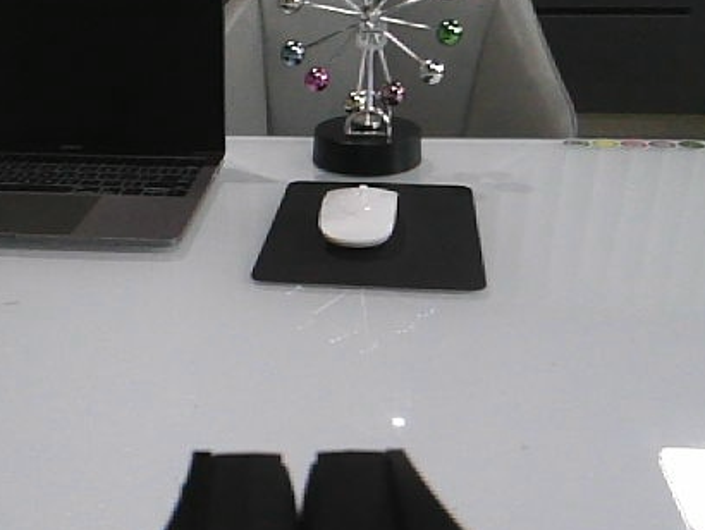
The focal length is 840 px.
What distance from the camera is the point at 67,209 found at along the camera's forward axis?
682 millimetres

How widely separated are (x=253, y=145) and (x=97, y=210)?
9.08 inches

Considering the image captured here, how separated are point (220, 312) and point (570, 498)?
0.252 m

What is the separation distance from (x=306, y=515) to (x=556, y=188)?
2.288ft

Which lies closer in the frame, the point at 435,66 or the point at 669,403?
the point at 669,403

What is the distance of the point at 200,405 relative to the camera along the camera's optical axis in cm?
45.3

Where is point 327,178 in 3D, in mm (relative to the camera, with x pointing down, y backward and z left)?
(-81, -792, 23)

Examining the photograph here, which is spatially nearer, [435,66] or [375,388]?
[375,388]

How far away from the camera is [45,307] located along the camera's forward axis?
0.550 meters

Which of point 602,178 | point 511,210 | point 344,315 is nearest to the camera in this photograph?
point 344,315

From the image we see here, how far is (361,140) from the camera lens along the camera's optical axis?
79.7 centimetres

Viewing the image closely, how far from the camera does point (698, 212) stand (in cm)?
72.1

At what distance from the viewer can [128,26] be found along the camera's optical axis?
0.782 m

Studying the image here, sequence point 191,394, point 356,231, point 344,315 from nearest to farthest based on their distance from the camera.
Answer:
point 191,394 < point 344,315 < point 356,231

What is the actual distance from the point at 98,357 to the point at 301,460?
0.157 m

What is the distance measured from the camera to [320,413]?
17.71 inches

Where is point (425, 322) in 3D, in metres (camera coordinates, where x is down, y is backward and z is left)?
(0.037, -0.542, -0.046)

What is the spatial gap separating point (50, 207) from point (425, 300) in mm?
328

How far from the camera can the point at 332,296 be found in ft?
1.874

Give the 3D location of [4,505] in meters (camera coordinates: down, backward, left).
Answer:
(0.110, -0.377, 0.160)

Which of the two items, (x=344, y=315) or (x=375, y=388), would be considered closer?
(x=375, y=388)

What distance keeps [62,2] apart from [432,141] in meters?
0.385

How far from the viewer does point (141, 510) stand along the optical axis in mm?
377
